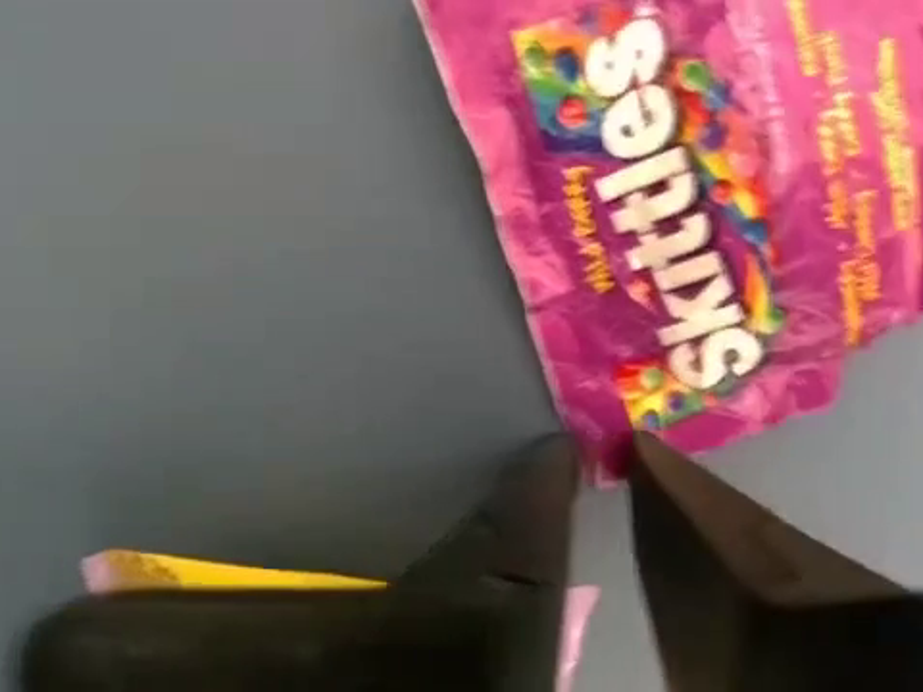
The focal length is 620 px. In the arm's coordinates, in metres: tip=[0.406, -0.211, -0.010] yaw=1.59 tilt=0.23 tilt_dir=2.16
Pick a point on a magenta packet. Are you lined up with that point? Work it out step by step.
Magenta packet: pixel (602, 446)
Where the gripper would land: (606, 453)
Gap right in the picture ~ -0.004 m
Gap up in the picture ~ 0.005 m
Picture right, in the arm's axes = (cos(yaw), sin(yaw)) = (cos(1.59), sin(1.59)) = (-0.019, 1.000)
Picture up, in the arm's axes = (-sin(yaw), cos(yaw)) = (-1.000, -0.019)
Move = gap right * picture right + gap up * picture up = -0.004 * (-0.019, 1.000) + 0.005 * (-1.000, -0.019) = (-0.005, -0.004) m
Goal = tip + move = (0.406, -0.211) + (-0.005, -0.004) = (0.401, -0.215) m
Length of the move = sqrt((-0.005)**2 + (-0.004)**2) = 0.006 m
Lined up (within 0.02 m)? 0.006 < 0.02, so yes
